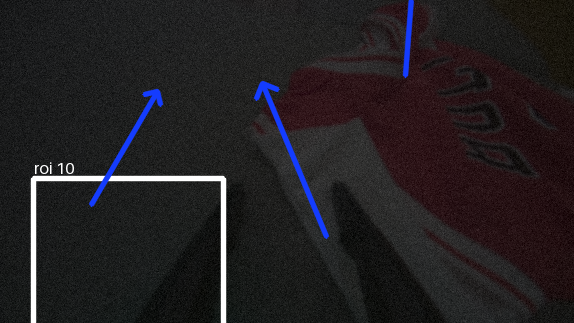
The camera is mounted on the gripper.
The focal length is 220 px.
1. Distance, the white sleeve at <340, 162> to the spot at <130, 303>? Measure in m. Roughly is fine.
0.11
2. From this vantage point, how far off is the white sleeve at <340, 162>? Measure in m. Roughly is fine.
0.11
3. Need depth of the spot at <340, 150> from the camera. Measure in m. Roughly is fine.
0.11
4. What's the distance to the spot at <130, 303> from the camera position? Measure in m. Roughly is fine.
0.08
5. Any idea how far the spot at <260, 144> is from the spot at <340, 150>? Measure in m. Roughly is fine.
0.04
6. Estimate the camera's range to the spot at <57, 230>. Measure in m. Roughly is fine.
0.09
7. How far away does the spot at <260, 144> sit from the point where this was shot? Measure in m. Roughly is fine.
0.12
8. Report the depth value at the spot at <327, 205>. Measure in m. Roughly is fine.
0.11
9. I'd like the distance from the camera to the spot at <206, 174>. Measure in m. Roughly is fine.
0.11
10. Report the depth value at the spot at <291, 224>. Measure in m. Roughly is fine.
0.10
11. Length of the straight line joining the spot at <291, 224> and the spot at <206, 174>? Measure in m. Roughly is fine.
0.05
